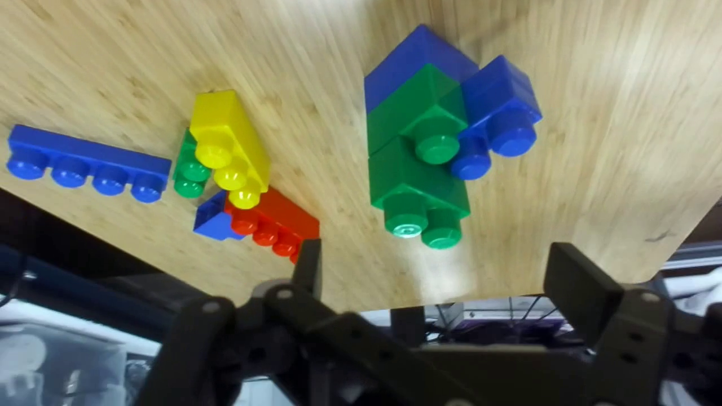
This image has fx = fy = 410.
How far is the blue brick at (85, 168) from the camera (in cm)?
37.4
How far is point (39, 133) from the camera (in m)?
0.364
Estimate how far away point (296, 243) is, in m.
0.478
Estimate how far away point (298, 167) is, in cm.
42.9
